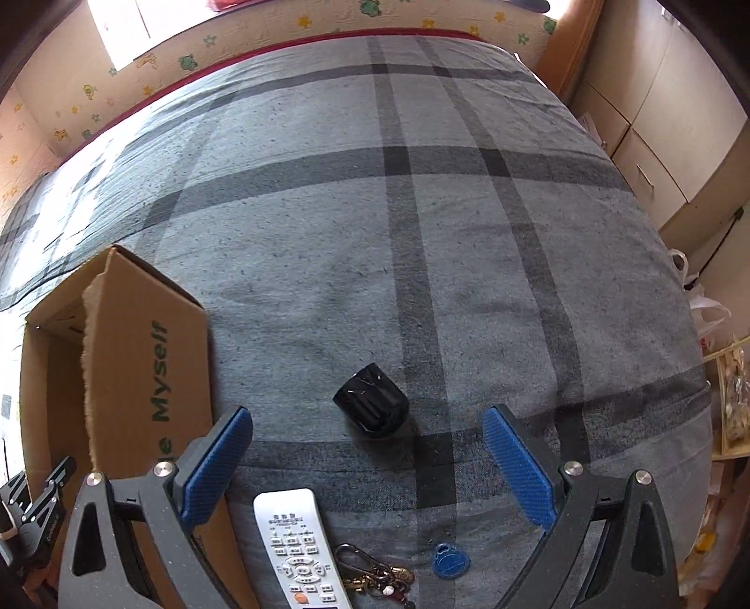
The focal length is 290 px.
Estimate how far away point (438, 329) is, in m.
0.211
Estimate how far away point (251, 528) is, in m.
0.167
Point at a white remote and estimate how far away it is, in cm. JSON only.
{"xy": [300, 553], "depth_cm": 14.8}
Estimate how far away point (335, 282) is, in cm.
23.1
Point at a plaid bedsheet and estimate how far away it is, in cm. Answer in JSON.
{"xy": [375, 211], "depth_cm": 25.4}
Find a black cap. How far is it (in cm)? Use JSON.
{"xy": [373, 405], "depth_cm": 17.1}
